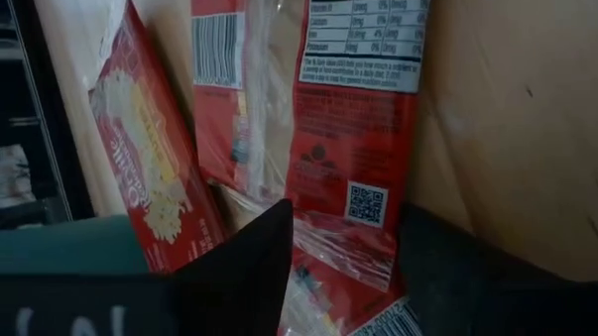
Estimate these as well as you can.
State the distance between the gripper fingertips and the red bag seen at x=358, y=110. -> 38 millimeters.
